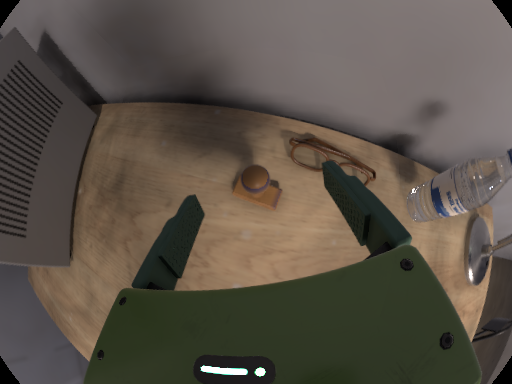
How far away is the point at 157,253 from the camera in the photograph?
0.089 metres

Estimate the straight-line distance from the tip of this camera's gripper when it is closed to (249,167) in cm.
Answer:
4.8

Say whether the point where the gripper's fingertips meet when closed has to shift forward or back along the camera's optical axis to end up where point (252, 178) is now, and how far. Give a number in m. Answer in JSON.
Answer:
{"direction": "forward", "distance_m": 0.034}

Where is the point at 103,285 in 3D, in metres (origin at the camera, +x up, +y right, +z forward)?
(-0.170, -0.277, 0.220)

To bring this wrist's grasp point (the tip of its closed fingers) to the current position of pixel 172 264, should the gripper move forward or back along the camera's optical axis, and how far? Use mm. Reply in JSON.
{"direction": "back", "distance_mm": 52}

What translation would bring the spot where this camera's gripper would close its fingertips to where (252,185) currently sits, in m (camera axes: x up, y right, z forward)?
(0.005, -0.006, 0.035)

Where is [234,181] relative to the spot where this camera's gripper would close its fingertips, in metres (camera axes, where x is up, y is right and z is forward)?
(0.014, -0.033, 0.115)

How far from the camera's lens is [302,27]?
144mm

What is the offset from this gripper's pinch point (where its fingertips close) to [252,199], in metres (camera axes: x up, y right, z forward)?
(-0.011, -0.007, 0.089)

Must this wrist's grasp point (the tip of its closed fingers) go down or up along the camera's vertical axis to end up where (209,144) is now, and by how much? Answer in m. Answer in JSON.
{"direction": "up", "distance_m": 0.075}

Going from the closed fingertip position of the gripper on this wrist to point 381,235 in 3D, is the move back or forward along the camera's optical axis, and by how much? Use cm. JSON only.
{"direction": "back", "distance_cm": 8.2}

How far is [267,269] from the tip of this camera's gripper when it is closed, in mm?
130

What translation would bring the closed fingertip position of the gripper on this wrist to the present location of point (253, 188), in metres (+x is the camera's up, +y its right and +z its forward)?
(0.002, -0.005, 0.036)

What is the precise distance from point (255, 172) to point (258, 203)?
6.4 cm

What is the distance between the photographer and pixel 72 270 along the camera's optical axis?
22.6cm

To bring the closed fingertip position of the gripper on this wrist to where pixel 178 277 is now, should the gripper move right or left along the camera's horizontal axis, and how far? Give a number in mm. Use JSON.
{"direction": "left", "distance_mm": 50}

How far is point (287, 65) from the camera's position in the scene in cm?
20.7

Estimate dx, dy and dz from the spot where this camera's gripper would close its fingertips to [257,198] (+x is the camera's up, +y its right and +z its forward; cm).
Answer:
(-1.0, -0.1, 8.9)

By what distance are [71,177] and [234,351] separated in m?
0.458

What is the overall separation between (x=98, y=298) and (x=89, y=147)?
0.341 m
